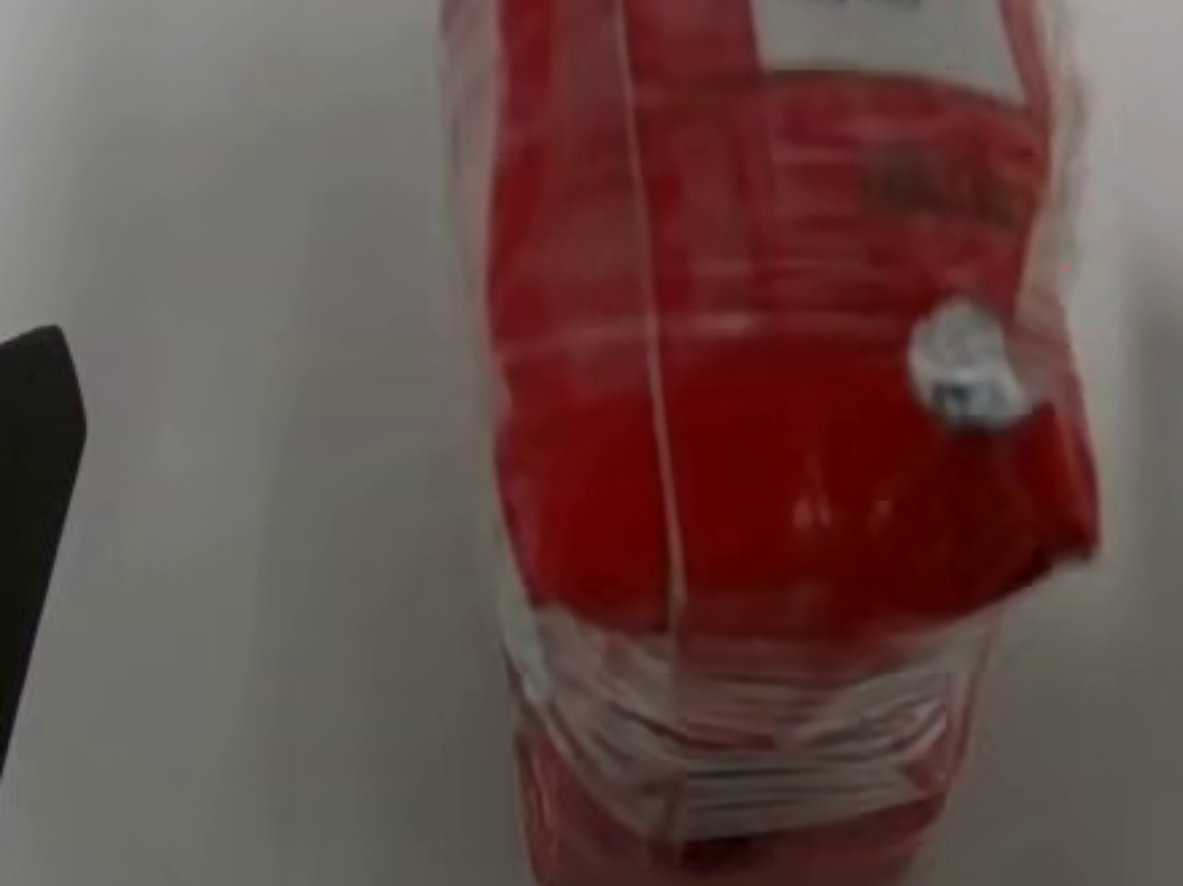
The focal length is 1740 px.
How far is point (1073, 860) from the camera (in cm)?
14.9
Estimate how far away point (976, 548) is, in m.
0.073
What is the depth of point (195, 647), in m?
0.158
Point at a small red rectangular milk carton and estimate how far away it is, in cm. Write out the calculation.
Pixel: (763, 109)
Edge pixels: (479, 320), (1058, 265)
Span in pixels = sqrt((1058 - 479)**2 + (320 - 265)**2) = 582 px
Actual span ~ 2.5 cm
Depth = focal length * actual span / span in pixels = 1740 * 2.5 / 582 = 7.5 cm
